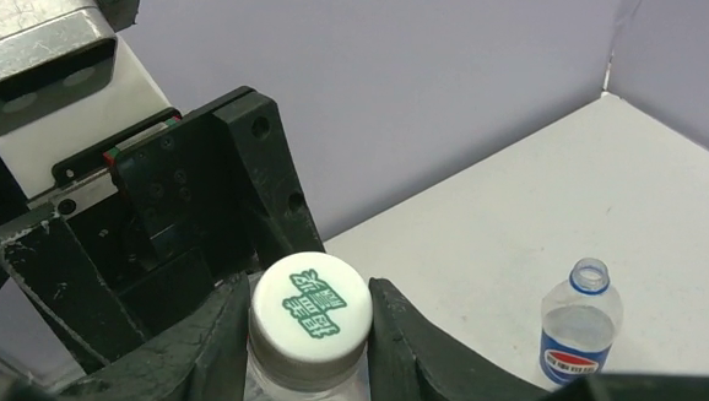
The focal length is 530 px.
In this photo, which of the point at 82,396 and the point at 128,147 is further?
the point at 128,147

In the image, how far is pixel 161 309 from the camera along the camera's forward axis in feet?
0.67

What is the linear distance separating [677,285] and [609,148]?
0.25m

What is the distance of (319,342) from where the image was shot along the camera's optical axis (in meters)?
0.12

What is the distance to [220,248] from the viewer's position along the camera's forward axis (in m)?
0.21

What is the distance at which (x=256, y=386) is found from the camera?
0.14 m

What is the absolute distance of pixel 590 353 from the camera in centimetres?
50.2

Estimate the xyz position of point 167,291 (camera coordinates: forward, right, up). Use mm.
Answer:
(203, -73, -36)

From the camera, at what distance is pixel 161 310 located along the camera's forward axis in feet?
0.67

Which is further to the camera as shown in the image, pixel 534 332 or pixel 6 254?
pixel 534 332

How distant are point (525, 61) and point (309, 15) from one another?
1.222 feet

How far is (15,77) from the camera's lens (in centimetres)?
13.4

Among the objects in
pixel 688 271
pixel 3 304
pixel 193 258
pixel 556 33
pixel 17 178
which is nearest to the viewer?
pixel 17 178

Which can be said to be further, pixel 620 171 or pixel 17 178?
pixel 620 171

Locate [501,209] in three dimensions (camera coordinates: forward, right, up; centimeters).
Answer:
(81.2, 21.8, -1.3)

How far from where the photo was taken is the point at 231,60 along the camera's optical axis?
0.58 metres

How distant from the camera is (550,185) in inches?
32.60

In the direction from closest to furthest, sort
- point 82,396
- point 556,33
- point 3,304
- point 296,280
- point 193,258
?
point 82,396 < point 296,280 < point 193,258 < point 3,304 < point 556,33

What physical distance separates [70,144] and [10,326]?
2.075ft

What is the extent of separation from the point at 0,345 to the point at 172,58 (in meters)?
0.46

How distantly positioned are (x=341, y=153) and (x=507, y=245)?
0.27 metres

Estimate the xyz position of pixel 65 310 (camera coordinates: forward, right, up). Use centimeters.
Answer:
(15.8, -9.0, -3.4)

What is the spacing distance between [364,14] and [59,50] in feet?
1.75
